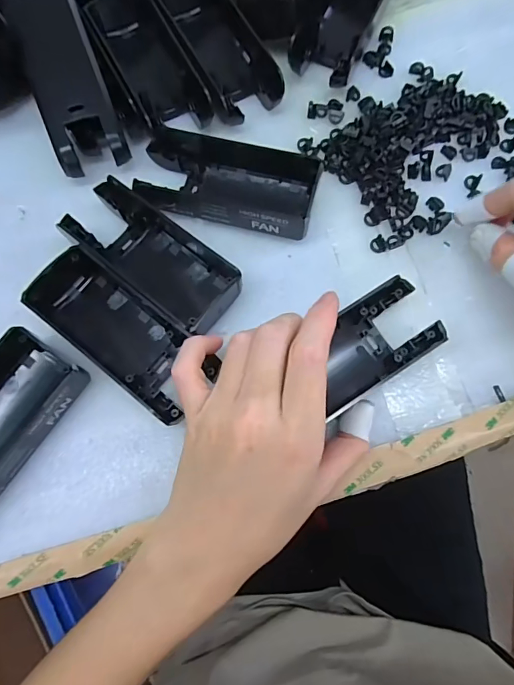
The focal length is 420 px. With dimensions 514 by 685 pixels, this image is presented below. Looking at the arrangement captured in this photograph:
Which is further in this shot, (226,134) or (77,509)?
(226,134)

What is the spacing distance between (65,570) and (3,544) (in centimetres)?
3.5

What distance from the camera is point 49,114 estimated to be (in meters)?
0.252

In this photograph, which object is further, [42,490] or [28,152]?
[28,152]

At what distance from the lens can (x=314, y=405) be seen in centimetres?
18.0

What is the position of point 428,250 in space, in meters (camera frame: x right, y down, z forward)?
(0.105, -0.056, 0.258)

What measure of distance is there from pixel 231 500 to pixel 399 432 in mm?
102

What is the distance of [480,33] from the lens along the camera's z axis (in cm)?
30.4

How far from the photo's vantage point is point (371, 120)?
27.5 cm

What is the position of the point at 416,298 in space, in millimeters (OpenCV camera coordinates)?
(94, -26, 249)

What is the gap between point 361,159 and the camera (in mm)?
268

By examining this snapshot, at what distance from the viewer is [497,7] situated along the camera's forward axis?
1.016 feet

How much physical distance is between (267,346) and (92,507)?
130 millimetres

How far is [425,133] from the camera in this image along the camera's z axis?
277mm

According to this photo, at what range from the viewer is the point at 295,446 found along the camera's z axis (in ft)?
0.576

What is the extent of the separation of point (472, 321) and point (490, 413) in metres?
0.053

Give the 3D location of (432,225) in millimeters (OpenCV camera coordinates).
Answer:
(107, -72, 257)

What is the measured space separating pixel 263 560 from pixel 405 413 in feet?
0.350

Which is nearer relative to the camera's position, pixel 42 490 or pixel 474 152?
pixel 42 490

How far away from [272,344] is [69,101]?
200 mm

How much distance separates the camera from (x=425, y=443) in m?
0.227
